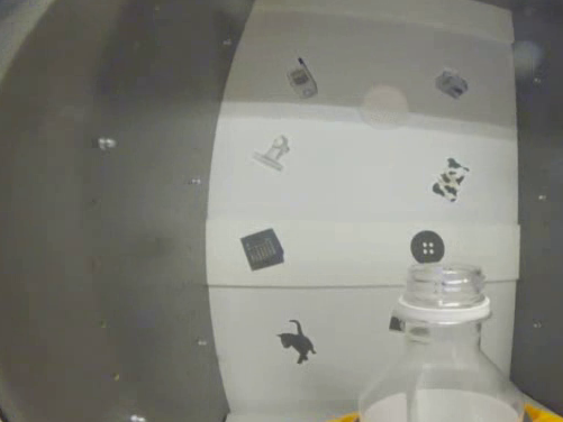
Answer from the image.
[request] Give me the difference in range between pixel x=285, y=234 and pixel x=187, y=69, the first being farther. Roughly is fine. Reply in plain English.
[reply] Approximately 0.10m.
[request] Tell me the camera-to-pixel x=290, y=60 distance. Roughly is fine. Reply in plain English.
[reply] The depth is 0.41m.
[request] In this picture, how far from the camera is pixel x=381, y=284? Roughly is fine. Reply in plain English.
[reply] Roughly 0.37m.
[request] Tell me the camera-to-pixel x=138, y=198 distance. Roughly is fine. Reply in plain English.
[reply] It's 0.23m away.
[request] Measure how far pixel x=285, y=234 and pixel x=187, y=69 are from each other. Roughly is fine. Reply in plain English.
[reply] That's roughly 0.21m.
